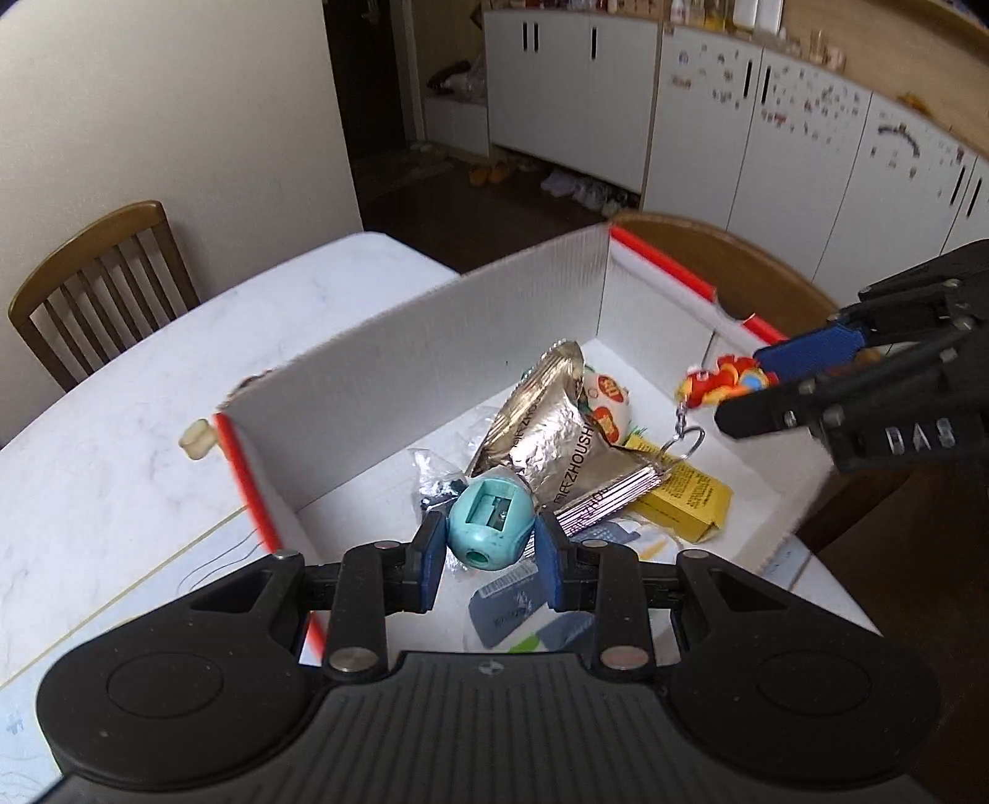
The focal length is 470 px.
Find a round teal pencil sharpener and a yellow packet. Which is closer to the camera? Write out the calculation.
Round teal pencil sharpener: at (489, 523), depth ≈ 14.5 cm
Yellow packet: at (691, 503), depth ≈ 24.9 cm
Compare the depths: 14.5 < 24.9
Answer: round teal pencil sharpener
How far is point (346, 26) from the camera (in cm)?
191.5
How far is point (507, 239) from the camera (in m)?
1.93
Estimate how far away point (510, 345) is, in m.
0.32
